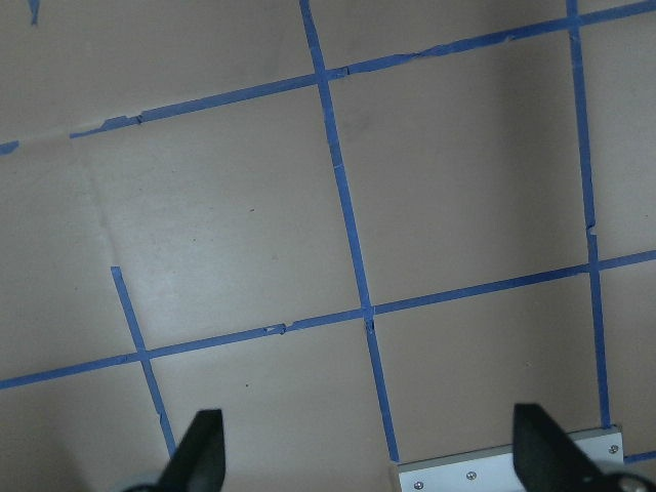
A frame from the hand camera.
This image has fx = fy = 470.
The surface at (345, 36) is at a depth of 44.0cm.
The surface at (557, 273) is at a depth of 49.3cm.
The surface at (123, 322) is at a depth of 50.3cm.
